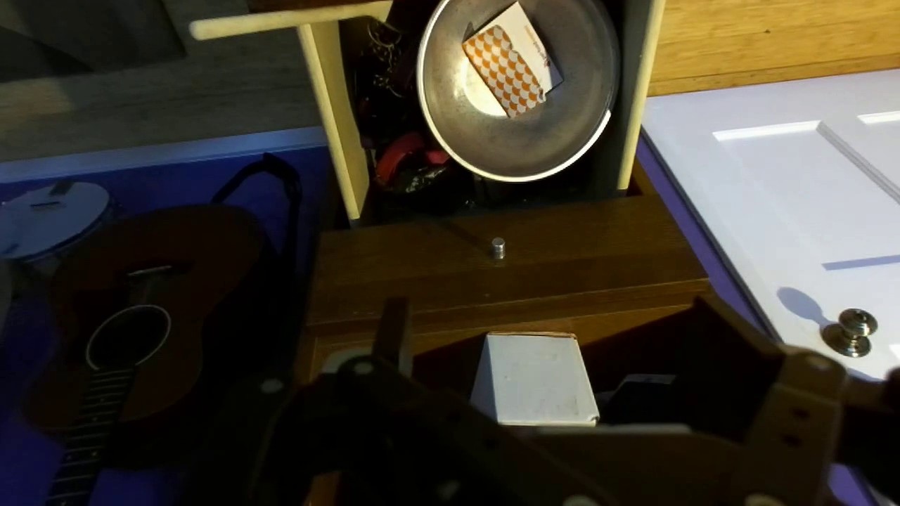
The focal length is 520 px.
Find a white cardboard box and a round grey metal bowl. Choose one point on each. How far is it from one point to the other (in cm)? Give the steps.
White cardboard box: at (542, 379), depth ≈ 41.9 cm
Round grey metal bowl: at (576, 105), depth ≈ 53.0 cm
Difference across the image ≈ 26.2 cm
Depth difference = 53.0 - 41.9 = 11.1 cm
Distance = √(difference across the image² + depth difference²) = √(26.2² + 11.1²) = 28.5 cm
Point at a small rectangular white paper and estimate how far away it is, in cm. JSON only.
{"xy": [532, 42], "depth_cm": 52.5}
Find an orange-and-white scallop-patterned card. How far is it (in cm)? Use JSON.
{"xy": [503, 74], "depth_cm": 53.0}
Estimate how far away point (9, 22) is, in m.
1.236
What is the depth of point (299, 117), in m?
1.477
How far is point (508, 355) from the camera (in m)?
0.433
